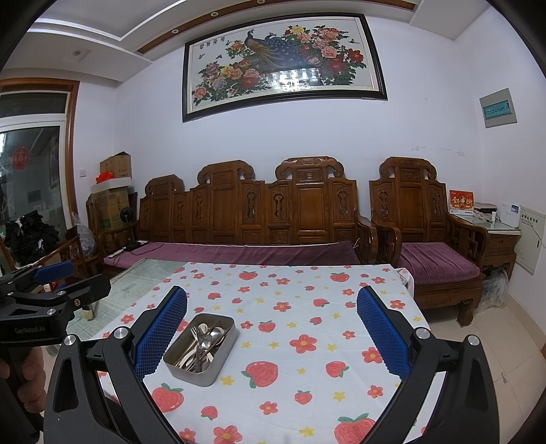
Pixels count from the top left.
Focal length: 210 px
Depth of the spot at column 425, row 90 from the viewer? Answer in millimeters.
1119 millimeters

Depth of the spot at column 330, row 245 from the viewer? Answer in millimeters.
1467 millimeters

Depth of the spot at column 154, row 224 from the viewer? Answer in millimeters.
1906 millimeters

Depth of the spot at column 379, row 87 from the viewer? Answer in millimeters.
1240 millimeters

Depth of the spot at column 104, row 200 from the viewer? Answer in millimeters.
1625 millimeters

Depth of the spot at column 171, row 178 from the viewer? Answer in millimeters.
1837 millimeters

